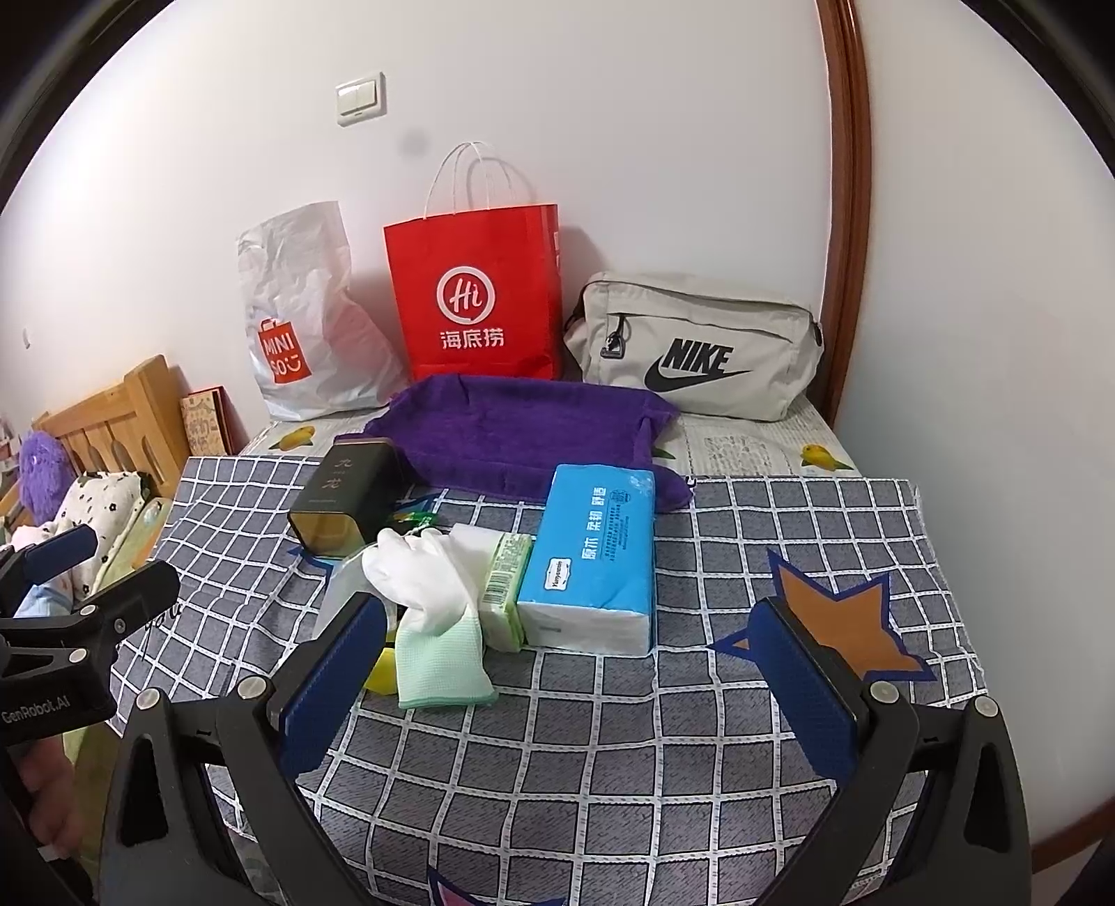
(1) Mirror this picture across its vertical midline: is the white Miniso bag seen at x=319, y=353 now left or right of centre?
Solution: right
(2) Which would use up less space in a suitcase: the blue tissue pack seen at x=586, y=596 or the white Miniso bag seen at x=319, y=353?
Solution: the blue tissue pack
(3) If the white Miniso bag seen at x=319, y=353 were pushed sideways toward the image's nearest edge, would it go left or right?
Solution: left
